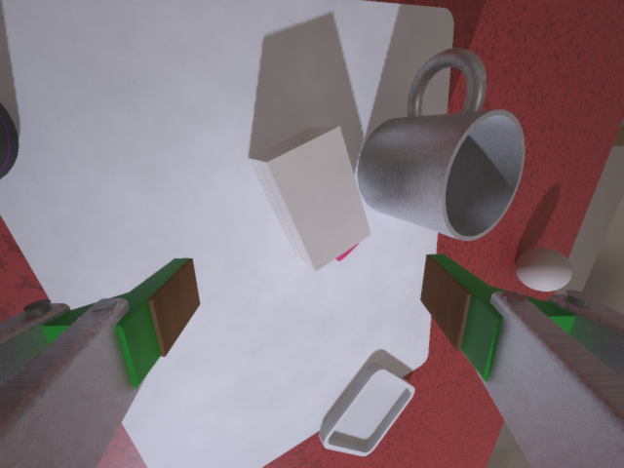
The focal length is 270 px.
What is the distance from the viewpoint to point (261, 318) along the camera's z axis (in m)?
0.21

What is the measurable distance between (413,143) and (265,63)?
4.03 inches

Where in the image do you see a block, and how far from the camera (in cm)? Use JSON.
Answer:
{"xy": [313, 194], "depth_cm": 16.1}

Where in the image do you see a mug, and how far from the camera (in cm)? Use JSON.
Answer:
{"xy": [427, 152], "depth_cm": 16.0}

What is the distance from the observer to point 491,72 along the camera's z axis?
0.26 metres

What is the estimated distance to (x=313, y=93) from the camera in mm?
180

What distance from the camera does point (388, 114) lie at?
0.21 m

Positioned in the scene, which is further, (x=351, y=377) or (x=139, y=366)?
(x=351, y=377)

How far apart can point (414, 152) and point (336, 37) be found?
0.09 metres

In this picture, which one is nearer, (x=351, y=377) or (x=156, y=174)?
(x=156, y=174)

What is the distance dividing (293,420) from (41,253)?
0.816ft

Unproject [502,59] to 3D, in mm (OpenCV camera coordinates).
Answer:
(180, -165, 257)

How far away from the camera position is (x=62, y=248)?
14.2cm

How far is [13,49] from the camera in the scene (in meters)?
0.11

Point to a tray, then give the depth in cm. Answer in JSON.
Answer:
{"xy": [367, 411], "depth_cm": 32.0}

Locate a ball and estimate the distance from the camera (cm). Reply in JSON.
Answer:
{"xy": [543, 269], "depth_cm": 35.0}

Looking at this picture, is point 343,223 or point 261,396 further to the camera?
point 261,396

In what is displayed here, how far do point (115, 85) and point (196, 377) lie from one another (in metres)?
0.19

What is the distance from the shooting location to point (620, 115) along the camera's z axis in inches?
16.30

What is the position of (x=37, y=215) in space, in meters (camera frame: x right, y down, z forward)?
(-0.135, -0.009, 0.134)

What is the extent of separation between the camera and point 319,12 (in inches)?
6.57
